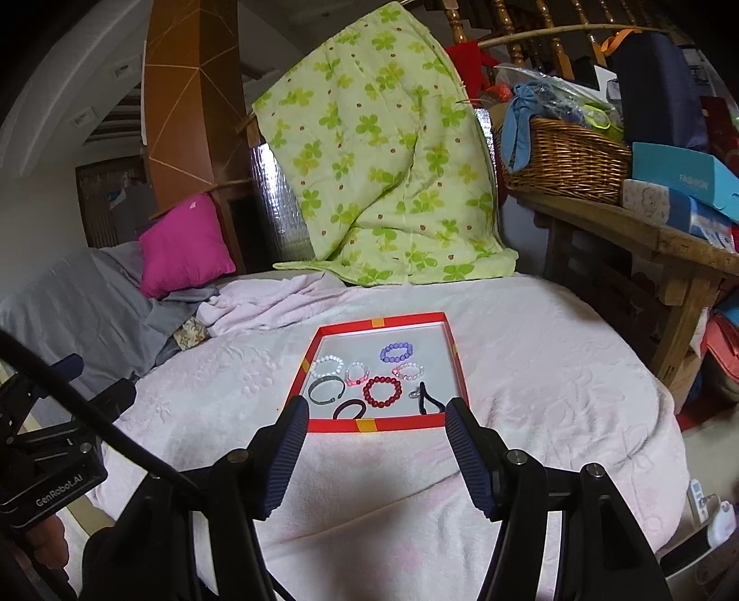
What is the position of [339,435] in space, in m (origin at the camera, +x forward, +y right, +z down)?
(0.374, -0.050, 0.152)

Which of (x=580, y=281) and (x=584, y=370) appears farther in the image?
(x=580, y=281)

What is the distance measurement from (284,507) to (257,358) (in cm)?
35.8

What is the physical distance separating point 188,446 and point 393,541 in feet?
1.185

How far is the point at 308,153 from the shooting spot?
93.7cm

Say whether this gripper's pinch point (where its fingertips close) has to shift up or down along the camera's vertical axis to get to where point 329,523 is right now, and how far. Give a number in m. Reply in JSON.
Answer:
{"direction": "down", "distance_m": 0.186}

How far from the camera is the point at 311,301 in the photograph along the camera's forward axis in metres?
0.757

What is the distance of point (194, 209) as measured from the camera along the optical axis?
83.3cm

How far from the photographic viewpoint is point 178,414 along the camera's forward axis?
0.446 metres

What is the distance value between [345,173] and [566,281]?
1.012 m

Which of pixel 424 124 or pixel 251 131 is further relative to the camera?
pixel 251 131

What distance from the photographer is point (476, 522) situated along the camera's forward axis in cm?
23.3

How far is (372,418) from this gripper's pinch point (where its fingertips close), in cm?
24.0

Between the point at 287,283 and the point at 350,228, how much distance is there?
379 millimetres

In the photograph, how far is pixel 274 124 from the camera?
883 millimetres

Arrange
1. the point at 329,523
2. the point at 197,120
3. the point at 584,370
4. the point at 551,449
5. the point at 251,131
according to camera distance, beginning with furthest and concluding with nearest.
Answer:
the point at 251,131 > the point at 197,120 > the point at 584,370 > the point at 551,449 > the point at 329,523

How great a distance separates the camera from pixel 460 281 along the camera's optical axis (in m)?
0.782

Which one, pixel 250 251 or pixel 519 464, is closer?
pixel 519 464

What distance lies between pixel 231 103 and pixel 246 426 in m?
1.350

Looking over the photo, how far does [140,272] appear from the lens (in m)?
0.798

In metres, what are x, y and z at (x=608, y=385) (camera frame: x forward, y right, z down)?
(0.341, 0.383, 0.097)

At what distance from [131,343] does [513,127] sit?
124.6 cm

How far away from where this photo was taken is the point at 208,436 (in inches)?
15.37

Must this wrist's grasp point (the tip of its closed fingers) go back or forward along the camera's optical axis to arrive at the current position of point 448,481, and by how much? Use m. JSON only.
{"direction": "forward", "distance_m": 0.143}

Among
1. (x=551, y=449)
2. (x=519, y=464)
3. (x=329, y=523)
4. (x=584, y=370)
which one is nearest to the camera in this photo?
(x=519, y=464)

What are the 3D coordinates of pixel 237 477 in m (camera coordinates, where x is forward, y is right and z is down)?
(0.066, -0.039, 0.043)

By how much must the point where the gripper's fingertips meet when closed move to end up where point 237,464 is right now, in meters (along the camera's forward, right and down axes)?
(-0.059, -0.042, 0.005)
